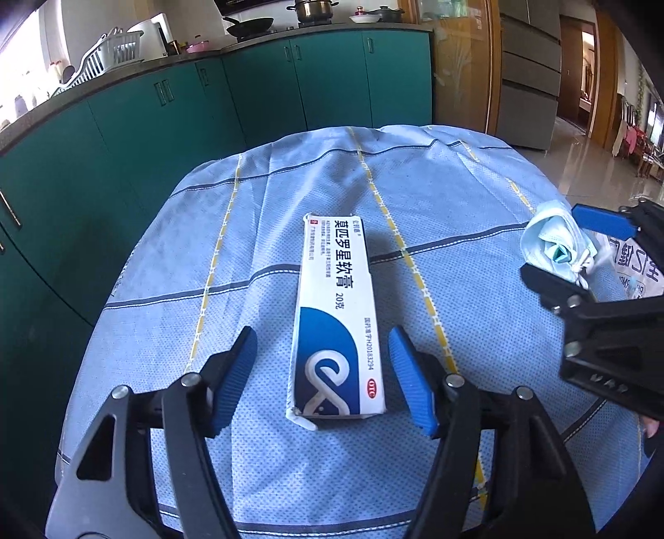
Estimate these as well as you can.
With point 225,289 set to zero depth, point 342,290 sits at -42 mm.
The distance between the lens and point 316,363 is 112 mm.
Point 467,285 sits 150 mm from the camera.
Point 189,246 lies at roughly 222 mm from the camera.
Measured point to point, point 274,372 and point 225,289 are 78 mm apart.
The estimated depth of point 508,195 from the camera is 207 mm.
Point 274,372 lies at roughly 133 mm from the camera.
